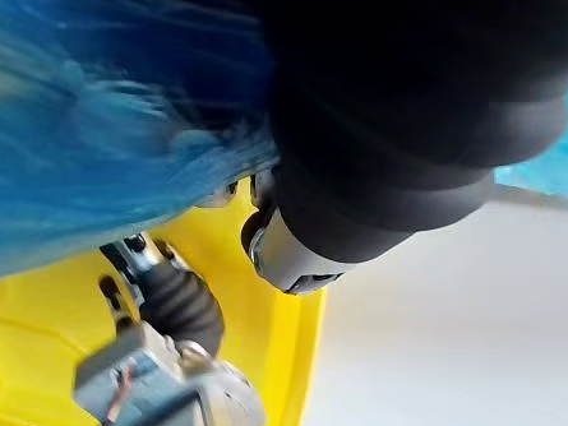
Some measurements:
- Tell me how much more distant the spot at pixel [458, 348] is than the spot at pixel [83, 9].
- about 19.2 cm
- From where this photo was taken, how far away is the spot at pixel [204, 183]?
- about 11.6 cm
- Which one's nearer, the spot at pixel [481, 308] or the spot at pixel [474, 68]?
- the spot at pixel [474, 68]
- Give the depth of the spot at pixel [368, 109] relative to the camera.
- about 5.7 cm
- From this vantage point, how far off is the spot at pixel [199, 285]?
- about 21.7 cm
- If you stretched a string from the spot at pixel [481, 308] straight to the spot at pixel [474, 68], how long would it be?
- about 24.6 cm
